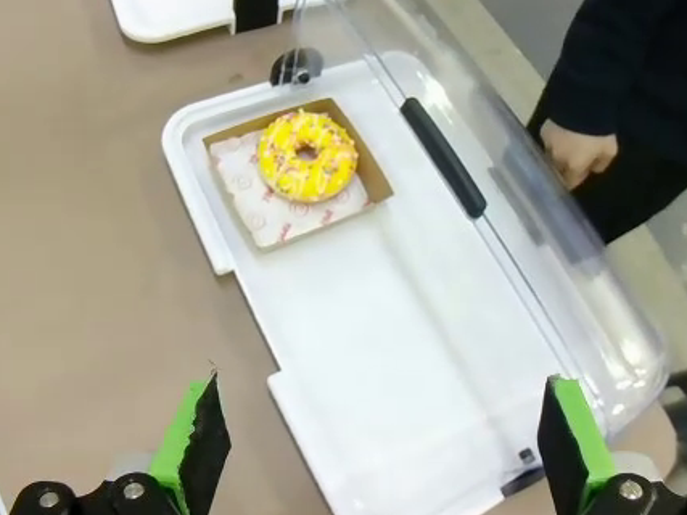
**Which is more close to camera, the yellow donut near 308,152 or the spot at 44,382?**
spot at 44,382

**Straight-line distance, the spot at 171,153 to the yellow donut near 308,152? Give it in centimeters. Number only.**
13.2

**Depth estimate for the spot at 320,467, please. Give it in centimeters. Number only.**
43.8

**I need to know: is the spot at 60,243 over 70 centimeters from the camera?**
No

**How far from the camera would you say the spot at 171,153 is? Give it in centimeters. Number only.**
52.7

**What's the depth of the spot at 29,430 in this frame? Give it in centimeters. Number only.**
42.9

